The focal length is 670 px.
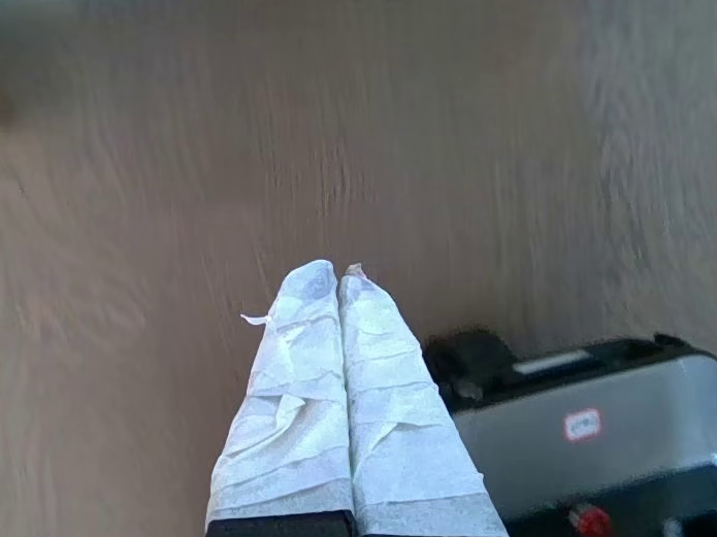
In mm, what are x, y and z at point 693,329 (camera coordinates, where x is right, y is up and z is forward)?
(426, -81, 922)

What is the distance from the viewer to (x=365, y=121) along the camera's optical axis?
75.1 centimetres

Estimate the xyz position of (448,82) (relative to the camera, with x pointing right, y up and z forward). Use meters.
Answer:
(0.095, 0.205, 0.780)

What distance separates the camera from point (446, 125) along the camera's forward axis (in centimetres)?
78.3

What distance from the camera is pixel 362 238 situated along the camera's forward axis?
76.1 centimetres

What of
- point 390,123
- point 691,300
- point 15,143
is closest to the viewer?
point 15,143

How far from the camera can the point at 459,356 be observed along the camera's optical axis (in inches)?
24.70

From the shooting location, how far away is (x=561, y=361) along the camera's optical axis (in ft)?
1.948

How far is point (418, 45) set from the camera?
76.5 centimetres

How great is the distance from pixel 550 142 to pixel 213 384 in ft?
1.575

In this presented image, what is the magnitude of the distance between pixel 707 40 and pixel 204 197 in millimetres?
637

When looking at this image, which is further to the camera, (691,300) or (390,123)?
(691,300)

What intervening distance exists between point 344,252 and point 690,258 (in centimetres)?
45.9

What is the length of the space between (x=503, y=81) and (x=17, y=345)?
607 mm

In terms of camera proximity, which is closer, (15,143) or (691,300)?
(15,143)

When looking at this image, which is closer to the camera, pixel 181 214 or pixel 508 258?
pixel 181 214

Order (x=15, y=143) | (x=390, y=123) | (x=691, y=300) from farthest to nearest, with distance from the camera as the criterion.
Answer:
(x=691, y=300) → (x=390, y=123) → (x=15, y=143)

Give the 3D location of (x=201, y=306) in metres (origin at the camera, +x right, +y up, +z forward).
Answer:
(-0.170, -0.041, 0.706)

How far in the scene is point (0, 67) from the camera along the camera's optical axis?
0.620 m

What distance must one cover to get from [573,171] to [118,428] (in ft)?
1.977

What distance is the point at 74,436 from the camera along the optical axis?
0.670 metres

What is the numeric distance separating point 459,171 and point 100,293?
0.421 meters

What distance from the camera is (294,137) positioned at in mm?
726
